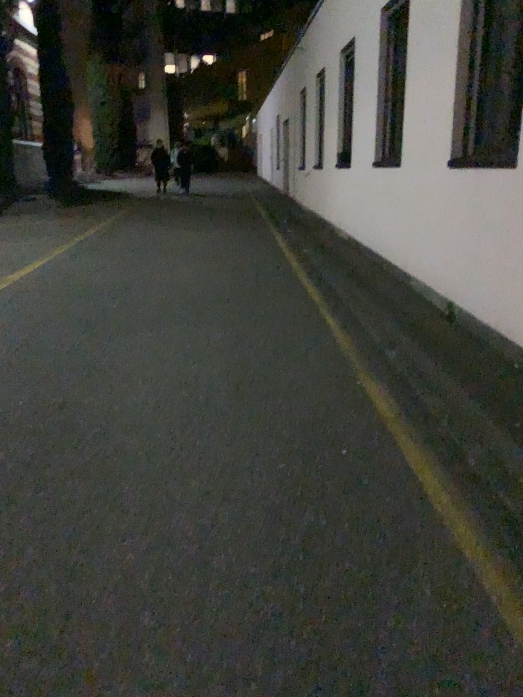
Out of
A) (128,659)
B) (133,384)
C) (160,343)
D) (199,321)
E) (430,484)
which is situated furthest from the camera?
(199,321)

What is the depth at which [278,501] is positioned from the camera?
2.40 metres

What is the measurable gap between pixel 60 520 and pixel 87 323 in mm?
2655

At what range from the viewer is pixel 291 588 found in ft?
6.30

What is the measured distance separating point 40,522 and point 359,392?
200cm

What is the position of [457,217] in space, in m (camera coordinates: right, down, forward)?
(1.53, -0.95, 4.46)

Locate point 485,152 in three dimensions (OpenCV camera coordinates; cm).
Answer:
(175, -147, 448)

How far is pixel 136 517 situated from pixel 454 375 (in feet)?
7.47

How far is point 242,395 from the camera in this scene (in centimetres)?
346

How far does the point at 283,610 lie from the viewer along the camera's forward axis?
183cm

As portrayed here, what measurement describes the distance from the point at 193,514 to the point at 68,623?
0.65 m

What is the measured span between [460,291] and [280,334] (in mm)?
1430

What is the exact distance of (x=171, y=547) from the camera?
2111 millimetres

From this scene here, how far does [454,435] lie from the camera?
298 cm

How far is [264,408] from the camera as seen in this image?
10.8ft

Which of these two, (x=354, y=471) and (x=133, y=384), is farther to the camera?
(x=133, y=384)

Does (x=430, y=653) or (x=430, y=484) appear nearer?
(x=430, y=653)

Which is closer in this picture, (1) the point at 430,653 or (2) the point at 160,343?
(1) the point at 430,653

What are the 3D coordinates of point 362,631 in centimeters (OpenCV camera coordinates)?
(31, 88, 175)

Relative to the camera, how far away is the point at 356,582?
6.40 feet

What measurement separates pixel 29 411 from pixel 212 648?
6.47ft

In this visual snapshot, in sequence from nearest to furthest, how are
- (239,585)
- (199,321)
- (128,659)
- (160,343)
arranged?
(128,659) → (239,585) → (160,343) → (199,321)

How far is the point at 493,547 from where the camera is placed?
215 centimetres
